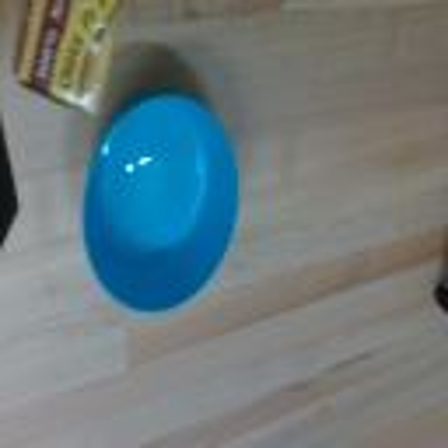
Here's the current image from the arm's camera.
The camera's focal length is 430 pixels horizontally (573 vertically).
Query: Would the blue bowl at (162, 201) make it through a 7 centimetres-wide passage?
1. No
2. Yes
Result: 1.
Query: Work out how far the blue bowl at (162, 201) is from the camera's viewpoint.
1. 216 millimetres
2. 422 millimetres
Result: 2.
